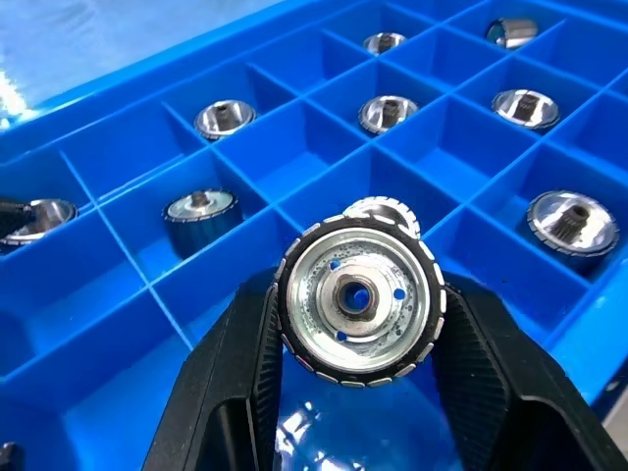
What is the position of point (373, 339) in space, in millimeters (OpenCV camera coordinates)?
(14, 22, 81)

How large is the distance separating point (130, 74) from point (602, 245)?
0.708 feet

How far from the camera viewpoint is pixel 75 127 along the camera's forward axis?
17.7cm

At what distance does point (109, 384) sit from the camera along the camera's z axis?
0.492 feet

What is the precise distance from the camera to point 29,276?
0.154 meters

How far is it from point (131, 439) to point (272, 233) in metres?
0.093

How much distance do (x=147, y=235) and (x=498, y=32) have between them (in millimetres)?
235

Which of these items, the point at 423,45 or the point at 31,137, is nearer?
the point at 31,137

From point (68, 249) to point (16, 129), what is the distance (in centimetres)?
5.8

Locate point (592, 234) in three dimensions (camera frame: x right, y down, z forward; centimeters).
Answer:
(11.1, -0.1, 15.0)

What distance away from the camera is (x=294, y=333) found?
0.272 feet

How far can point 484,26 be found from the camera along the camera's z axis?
250mm

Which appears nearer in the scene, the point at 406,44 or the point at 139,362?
the point at 139,362

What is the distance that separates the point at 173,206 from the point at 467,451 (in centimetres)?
14.4

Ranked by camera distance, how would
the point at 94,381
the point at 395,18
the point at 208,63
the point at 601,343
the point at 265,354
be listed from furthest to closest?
1. the point at 395,18
2. the point at 208,63
3. the point at 94,381
4. the point at 601,343
5. the point at 265,354

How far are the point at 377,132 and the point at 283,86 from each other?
0.183ft

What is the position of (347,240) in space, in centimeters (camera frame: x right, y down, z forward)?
(0.8, 0.1, 8.4)

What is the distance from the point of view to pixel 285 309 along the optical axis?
0.084 m

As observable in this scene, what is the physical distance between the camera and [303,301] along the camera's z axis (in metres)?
0.084

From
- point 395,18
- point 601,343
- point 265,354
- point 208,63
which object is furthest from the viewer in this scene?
point 395,18

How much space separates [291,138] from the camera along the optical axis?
206mm

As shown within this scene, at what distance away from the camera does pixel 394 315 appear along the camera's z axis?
0.081 meters

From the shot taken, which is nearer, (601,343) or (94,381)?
(601,343)
